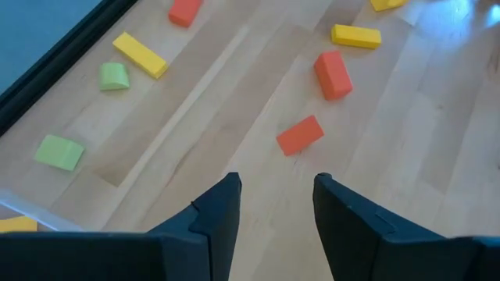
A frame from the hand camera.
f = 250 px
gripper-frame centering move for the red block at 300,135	Right: 2.0 inches, then down: 1.8 inches.
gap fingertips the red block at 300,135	8.8 inches.
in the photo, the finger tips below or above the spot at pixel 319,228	Above.
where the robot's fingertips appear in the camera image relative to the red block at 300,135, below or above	Below.
